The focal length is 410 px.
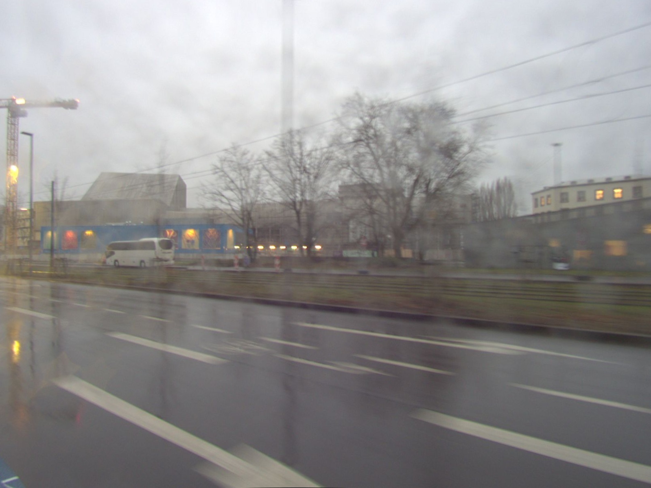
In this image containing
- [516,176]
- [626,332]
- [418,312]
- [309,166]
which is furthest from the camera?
[309,166]

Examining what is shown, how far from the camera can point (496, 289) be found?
48.1 ft

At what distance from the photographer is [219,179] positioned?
48.2 m

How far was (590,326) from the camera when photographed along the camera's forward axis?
6985 millimetres

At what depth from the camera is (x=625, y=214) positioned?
33759 millimetres

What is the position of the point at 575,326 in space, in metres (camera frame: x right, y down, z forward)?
(4.14, 1.33, 7.06)

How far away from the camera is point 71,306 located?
10.8 m

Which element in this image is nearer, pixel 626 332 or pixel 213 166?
pixel 626 332

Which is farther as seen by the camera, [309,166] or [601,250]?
[309,166]

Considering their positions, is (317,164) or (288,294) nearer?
(288,294)

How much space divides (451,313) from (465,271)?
27.6 meters

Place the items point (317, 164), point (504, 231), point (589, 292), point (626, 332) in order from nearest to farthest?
point (626, 332) < point (589, 292) < point (504, 231) < point (317, 164)

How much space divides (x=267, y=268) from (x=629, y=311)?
38220 mm

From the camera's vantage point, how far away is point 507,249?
39.2 metres

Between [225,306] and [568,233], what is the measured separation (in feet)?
113

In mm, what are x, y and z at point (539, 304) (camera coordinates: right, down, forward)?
(5235, 1440, 10370)

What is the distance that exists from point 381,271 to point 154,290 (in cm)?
2515

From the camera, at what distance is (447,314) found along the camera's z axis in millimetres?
8465

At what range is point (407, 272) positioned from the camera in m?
35.3

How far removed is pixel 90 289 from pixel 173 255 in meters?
34.2

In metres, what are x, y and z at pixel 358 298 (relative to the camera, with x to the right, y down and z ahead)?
(0.92, 1.52, 11.75)

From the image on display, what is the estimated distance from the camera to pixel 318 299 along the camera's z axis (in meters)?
11.0

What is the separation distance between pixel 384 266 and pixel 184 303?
110 feet
